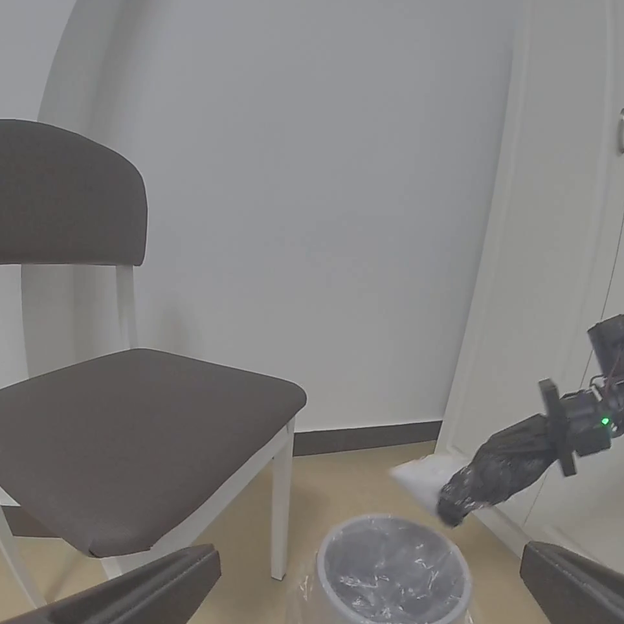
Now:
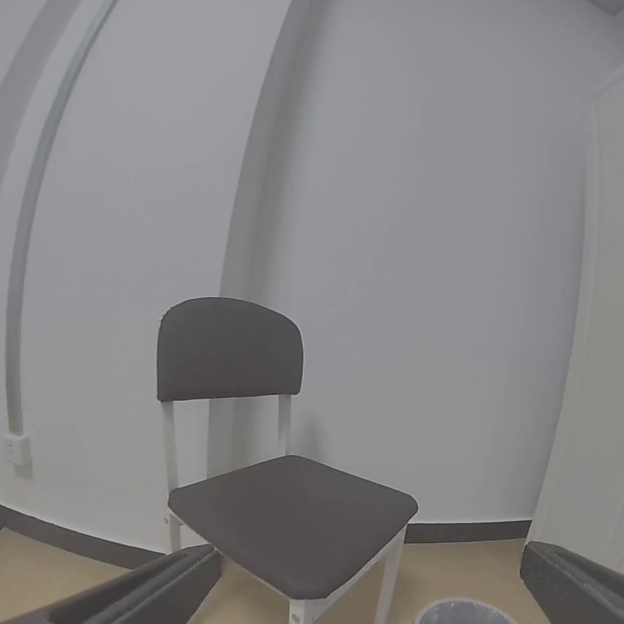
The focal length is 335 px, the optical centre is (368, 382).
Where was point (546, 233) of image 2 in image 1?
[463, 103]
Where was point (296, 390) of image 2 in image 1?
[139, 258]
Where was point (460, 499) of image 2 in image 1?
[361, 401]
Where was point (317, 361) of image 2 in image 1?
[176, 234]
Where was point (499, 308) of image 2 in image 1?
[404, 177]
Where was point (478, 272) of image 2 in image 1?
[381, 133]
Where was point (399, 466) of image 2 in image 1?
[286, 364]
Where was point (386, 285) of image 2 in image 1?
[266, 138]
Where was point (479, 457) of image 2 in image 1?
[380, 352]
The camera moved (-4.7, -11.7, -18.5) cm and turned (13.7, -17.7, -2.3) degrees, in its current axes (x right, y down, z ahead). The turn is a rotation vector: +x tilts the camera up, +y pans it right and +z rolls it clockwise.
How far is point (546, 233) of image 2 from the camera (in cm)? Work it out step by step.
In image 1: (463, 103)
Lens distortion: too large to triangulate
Depth ≈ 112.6 cm
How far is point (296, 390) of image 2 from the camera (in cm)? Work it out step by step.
In image 1: (139, 258)
Lens distortion: too large to triangulate
Depth ≈ 85.4 cm
